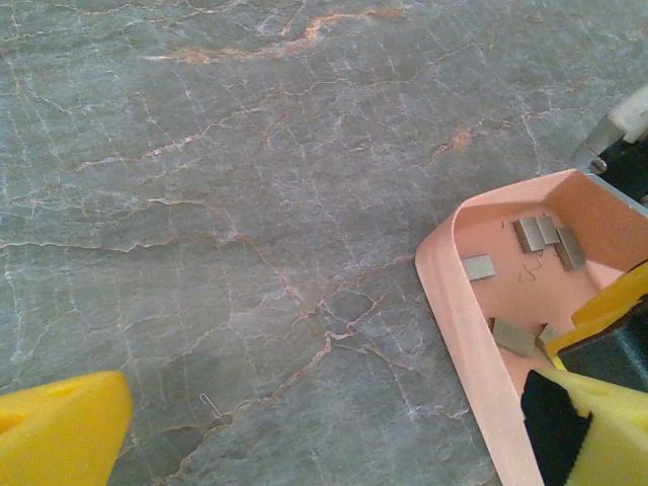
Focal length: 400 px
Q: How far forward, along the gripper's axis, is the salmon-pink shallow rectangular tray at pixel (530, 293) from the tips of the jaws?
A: Close to 12.6 cm.
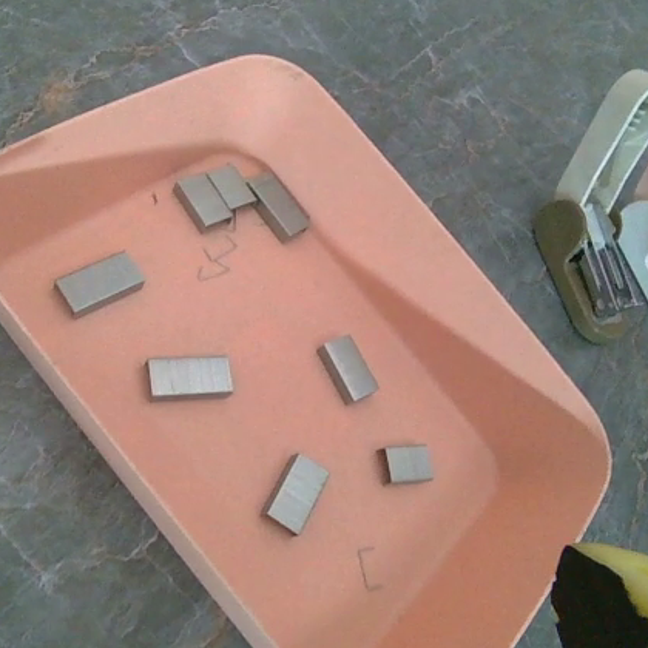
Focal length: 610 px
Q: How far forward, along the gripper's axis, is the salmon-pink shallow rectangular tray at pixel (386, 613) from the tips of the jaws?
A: Close to 6.8 cm.
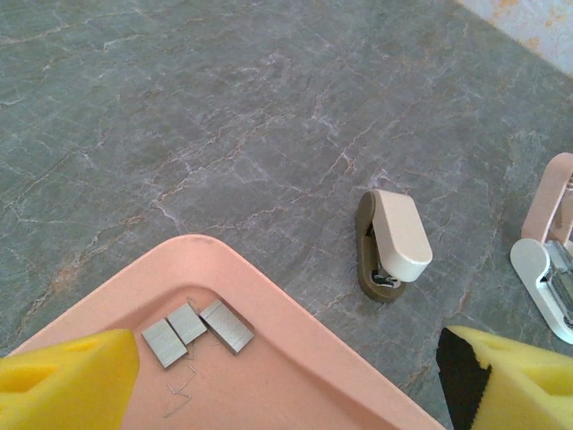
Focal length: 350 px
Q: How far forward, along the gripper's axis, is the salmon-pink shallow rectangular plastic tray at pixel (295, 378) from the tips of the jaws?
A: Close to 4.8 cm.
